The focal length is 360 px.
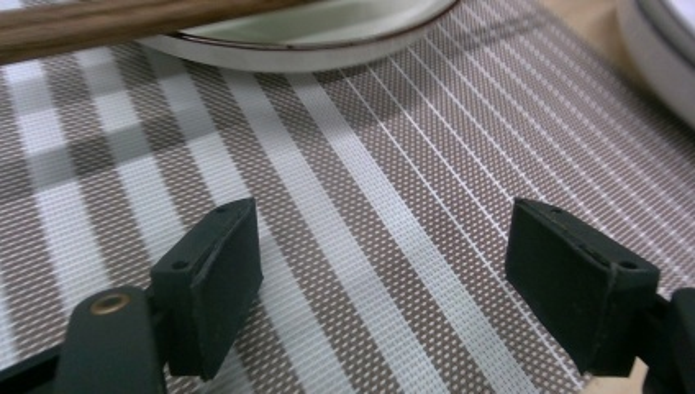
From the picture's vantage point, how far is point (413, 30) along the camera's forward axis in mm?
120

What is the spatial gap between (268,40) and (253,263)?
10.3 centimetres

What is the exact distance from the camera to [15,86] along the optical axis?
0.125 m

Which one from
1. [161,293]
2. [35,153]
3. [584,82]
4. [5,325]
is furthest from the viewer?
[584,82]

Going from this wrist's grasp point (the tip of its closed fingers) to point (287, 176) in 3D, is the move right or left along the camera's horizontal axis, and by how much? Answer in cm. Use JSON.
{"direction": "left", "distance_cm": 3.1}

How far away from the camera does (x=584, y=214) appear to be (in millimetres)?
135

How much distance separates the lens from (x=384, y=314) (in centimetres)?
10.6

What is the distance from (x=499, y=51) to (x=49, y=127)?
191 millimetres

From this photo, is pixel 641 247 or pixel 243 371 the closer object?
pixel 243 371

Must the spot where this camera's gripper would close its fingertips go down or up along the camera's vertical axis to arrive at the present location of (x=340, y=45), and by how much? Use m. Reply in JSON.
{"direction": "up", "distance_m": 0.055}

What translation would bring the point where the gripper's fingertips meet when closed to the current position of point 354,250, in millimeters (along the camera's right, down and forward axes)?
(-7, 10, 1)

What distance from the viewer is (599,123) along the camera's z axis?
0.161 m

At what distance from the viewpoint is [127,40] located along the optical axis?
96 mm

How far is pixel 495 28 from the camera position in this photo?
18.6cm

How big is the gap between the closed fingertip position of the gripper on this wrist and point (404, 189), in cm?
2.0

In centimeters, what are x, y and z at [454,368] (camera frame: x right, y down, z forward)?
(3.1, 5.0, 10.2)

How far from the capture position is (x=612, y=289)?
6.2cm

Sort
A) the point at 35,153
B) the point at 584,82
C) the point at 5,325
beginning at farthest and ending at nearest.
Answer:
the point at 584,82 → the point at 35,153 → the point at 5,325

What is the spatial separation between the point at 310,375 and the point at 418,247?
51mm

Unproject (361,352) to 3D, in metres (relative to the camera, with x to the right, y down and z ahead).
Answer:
(0.004, 0.044, 0.100)

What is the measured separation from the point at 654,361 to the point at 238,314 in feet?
0.256

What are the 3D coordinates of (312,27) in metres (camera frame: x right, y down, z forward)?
(-0.016, -0.077, 0.162)

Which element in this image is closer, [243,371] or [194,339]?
[194,339]

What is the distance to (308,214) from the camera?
0.118 m

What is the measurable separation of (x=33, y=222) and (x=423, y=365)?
0.121m

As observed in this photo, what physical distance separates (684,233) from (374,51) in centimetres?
13.9

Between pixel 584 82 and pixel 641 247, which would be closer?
pixel 641 247
